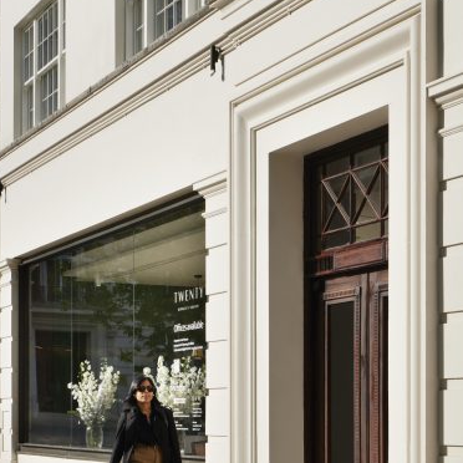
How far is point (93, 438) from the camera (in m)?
18.66
